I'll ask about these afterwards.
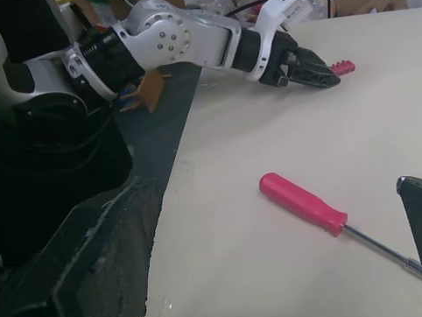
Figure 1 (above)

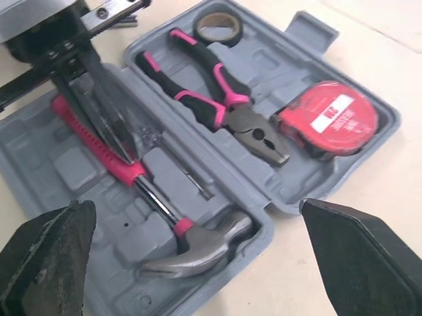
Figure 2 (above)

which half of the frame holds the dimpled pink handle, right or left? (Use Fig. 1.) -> right
